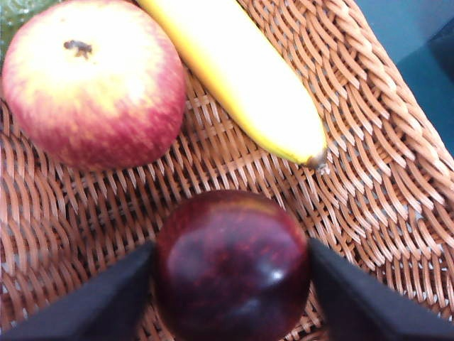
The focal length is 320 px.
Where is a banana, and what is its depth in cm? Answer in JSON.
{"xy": [241, 79], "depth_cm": 14.8}
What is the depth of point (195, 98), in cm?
18.6
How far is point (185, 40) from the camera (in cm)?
15.3
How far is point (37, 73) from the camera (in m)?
0.11
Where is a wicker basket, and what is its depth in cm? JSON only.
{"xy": [397, 178], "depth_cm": 14.2}
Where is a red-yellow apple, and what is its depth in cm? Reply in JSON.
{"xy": [93, 81], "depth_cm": 11.3}
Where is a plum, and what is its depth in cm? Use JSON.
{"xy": [230, 266], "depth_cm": 9.7}
